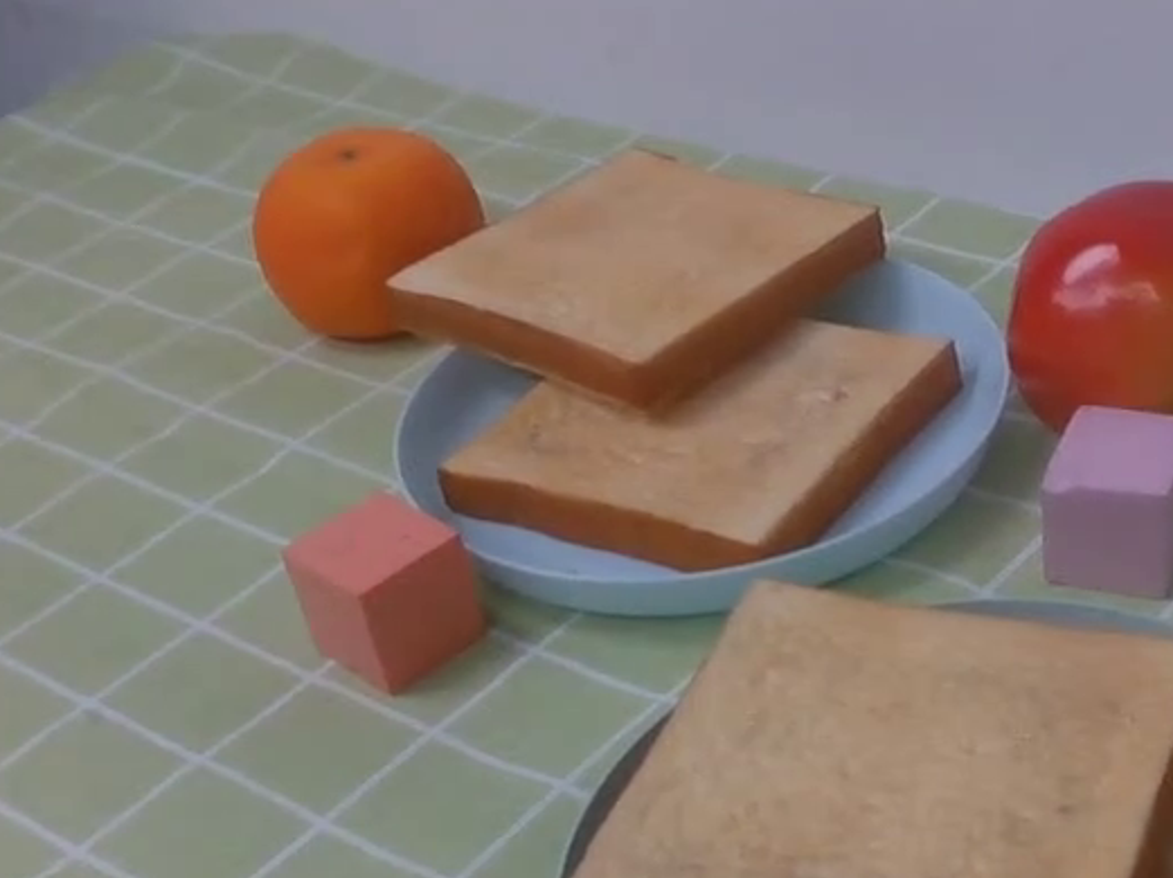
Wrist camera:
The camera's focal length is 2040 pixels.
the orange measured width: 8 cm
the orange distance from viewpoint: 67 cm
